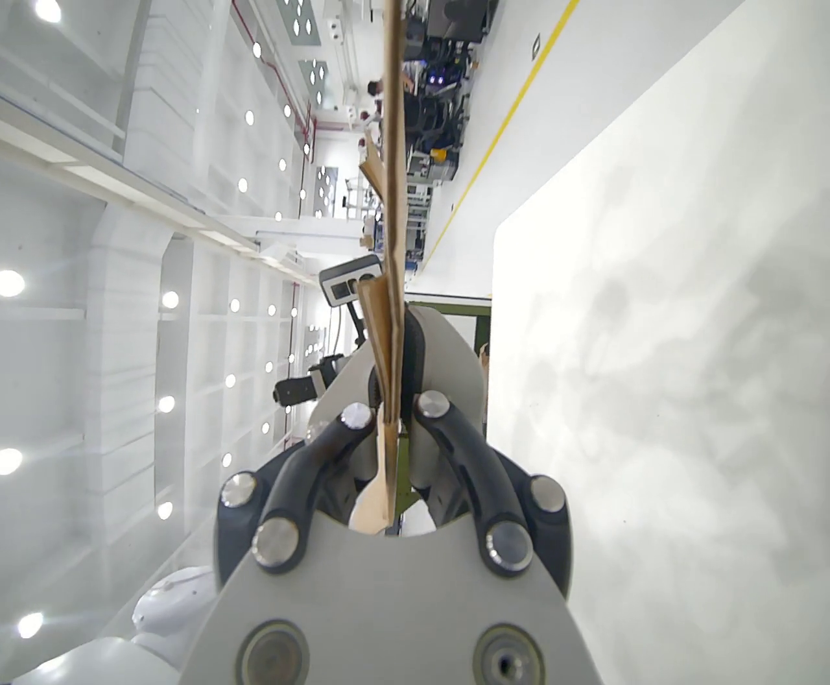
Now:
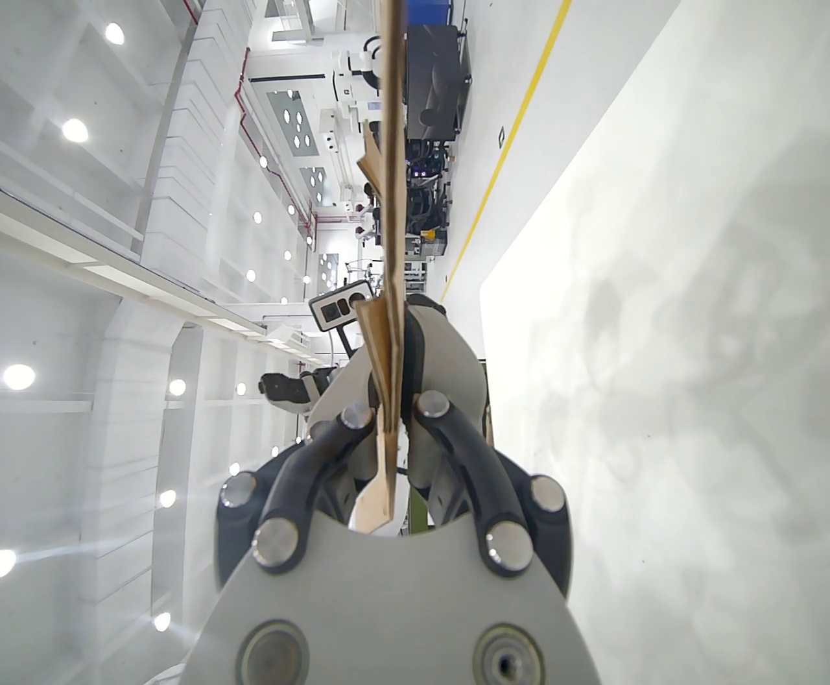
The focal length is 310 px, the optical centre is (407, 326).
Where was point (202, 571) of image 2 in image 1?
[202, 468]
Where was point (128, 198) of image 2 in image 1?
[107, 88]
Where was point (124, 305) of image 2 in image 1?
[110, 210]
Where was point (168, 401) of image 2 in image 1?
[162, 313]
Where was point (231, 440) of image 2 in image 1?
[227, 353]
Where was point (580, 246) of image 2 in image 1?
[627, 207]
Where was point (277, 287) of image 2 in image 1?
[271, 200]
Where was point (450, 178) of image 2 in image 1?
[470, 88]
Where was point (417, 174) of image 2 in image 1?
[434, 80]
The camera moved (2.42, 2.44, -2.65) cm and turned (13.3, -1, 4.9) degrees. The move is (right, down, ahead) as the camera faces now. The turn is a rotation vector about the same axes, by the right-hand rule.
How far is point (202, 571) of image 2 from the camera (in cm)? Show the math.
In image 1: (202, 468)
Lens distortion: too large to triangulate
Depth by eye ≈ 442.3 cm
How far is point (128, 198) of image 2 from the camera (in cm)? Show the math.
In image 1: (107, 88)
Lens distortion: too large to triangulate
Depth by eye ≈ 388.7 cm
